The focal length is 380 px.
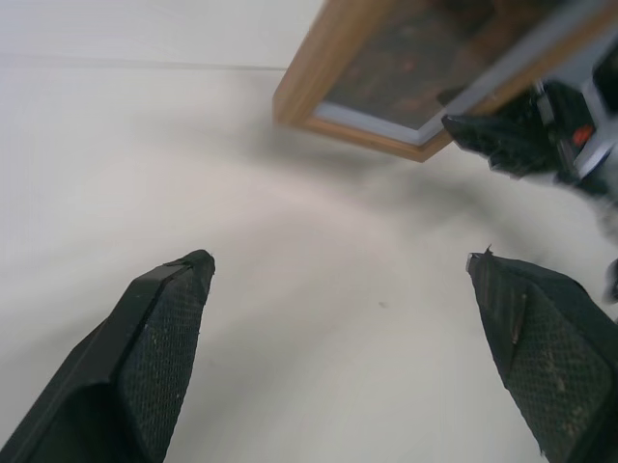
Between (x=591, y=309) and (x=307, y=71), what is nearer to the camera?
(x=591, y=309)

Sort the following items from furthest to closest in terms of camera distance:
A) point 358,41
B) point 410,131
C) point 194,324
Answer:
point 410,131 > point 358,41 > point 194,324

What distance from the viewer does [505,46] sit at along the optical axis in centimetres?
21.9

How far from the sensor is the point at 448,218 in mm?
356

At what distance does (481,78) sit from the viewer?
0.794ft

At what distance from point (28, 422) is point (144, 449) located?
0.018m

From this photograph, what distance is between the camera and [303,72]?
0.214 m

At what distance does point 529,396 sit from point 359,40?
0.176 metres

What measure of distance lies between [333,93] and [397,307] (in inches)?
5.87

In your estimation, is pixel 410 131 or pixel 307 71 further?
pixel 410 131

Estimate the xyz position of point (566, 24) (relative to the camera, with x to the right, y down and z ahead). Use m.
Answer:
(0.140, -0.114, 0.205)

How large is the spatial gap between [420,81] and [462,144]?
2.50 inches

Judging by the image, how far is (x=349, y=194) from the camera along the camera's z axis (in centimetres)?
31.1

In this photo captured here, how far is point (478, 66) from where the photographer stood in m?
0.232

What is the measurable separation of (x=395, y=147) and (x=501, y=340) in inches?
9.08

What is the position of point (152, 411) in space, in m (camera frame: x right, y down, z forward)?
(-0.028, 0.031, 0.066)

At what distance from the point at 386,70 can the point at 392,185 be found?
13.2cm

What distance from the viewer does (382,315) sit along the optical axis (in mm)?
254

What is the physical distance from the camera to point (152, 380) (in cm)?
6.6

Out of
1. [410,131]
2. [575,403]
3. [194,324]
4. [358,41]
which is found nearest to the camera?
[575,403]

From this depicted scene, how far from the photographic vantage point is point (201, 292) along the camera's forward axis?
9.6 cm

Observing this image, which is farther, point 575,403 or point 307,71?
point 307,71

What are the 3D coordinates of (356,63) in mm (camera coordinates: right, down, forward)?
(27, -96, 214)
